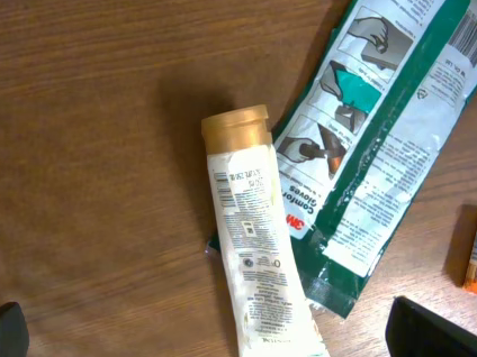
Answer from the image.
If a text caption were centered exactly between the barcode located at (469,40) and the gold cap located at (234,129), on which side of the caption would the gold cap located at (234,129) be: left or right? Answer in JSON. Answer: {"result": "left"}
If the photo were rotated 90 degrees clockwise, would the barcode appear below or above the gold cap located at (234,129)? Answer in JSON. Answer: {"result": "below"}
